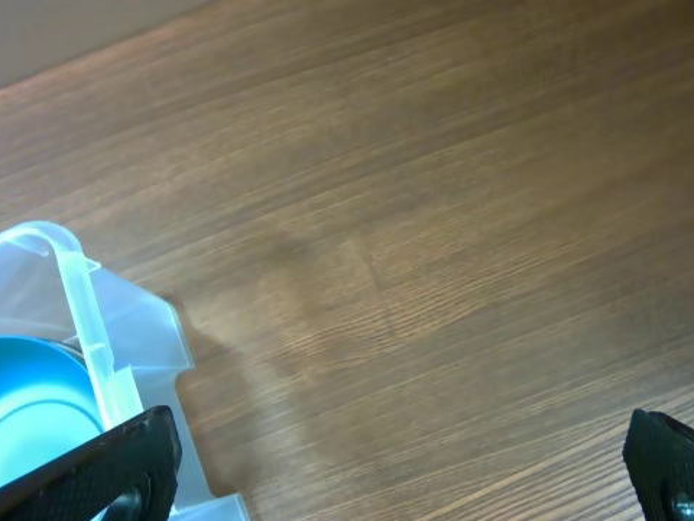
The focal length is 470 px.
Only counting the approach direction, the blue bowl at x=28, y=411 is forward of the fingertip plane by 20.5 cm.
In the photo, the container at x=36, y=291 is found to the left of the gripper.
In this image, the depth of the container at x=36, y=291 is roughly 31.2 cm.
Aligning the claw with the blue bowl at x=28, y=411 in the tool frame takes 30.1 cm left and 18.6 cm down.
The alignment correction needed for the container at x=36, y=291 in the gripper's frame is 25.5 cm left and 7.9 cm down.
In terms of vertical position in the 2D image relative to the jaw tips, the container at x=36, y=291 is further up.
